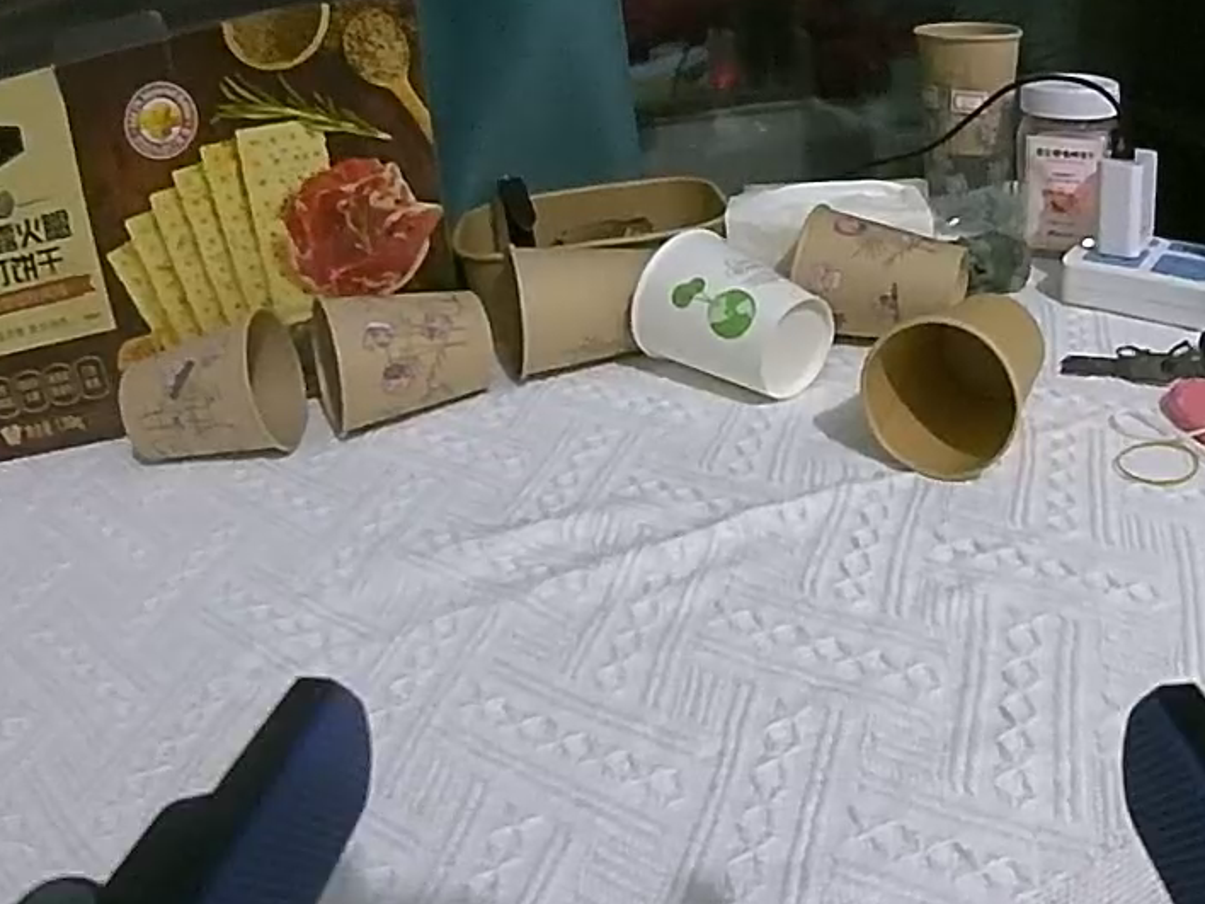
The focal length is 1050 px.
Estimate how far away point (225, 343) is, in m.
0.477
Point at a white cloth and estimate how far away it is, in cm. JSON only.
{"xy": [725, 623], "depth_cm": 37.2}
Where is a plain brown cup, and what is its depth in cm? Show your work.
Position in the image: (950, 380)
Edge pixels: (930, 313), (987, 468)
Apparent size = √((987 - 930)² + (468 - 313)²) = 165 px
True size ≈ 7.3 cm
Distance from the camera = focal length · true size / apparent size = 1050 · 7.3 / 165 = 46.5 cm
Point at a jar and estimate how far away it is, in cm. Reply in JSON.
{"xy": [1066, 164], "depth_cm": 63.6}
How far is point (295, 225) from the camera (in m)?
0.523
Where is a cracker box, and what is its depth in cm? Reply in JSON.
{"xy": [164, 215], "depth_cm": 49.4}
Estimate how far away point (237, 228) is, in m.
0.512
